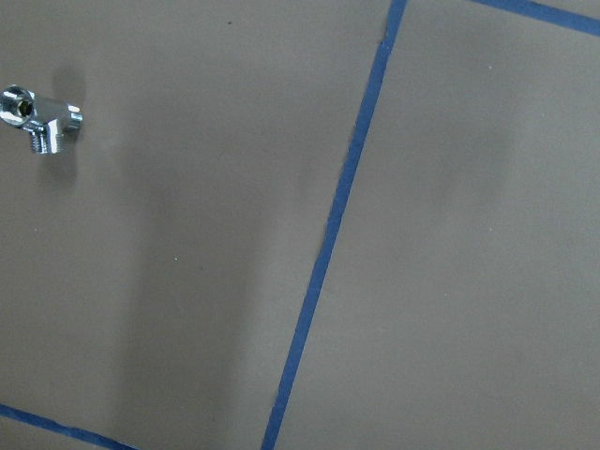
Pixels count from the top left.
what is distance of pixel x=284, y=122 to the camera
Use centimeters. Reply in plain English.

The camera is separated from pixel x=284, y=122 by 31.4 cm.

I'd like the distance from the camera to pixel x=154, y=197. Use centimeters. Reply in plain English.

Looking through the camera, pixel x=154, y=197 is about 32.6 cm away.

Measure how far pixel x=421, y=280 and pixel x=154, y=197 are from each other. Use centimeters. Reply in plain English.

The 3D distance between pixel x=421, y=280 and pixel x=154, y=197 comes to 21.0 cm.

Pixel x=421, y=280 — depth in centimeters? Reply in plain English.

Looking through the camera, pixel x=421, y=280 is about 32.4 cm away.

What's the z-distance of pixel x=224, y=220 from the camera in centimeters? Reply in plain English.

Seen from the camera, pixel x=224, y=220 lies at a depth of 32.6 cm.

Guess how far pixel x=587, y=258 is from the lens. Use centimeters. Reply in plain English.

From where the picture was taken, pixel x=587, y=258 is about 31.5 cm away.

Please verify whether the lens is less than 15 cm from pixel x=384, y=74. Return a boolean.

false

